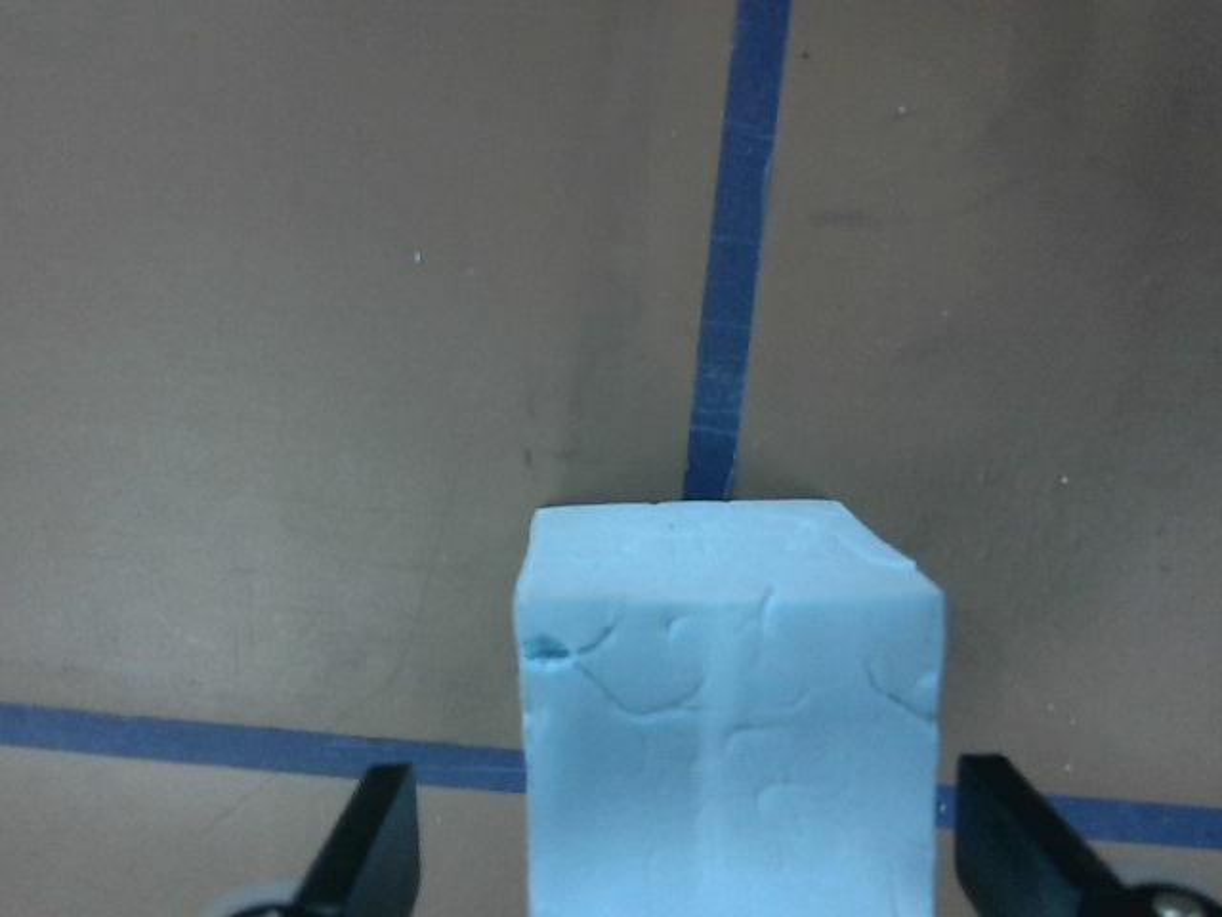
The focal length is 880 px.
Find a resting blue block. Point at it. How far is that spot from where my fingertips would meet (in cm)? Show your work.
Where the fingertips would meet: pixel (682, 784), depth ≈ 16.0 cm
Resting blue block: pixel (732, 660), depth ≈ 12.3 cm
Ahead = object depth − fingertip depth = 12.3 − 16.0 = -3.7 cm
Right of the fingertips ≈ 0.4 cm
Down from the fingertips ≈ -3.1 cm
Total distance = √(ahead² + right² + down²) = √((-3.7)² + 0.4² + (-3.1)²) = 4.8 cm
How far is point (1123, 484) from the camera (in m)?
0.178
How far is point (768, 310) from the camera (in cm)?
17.2
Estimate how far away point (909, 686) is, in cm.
12.3
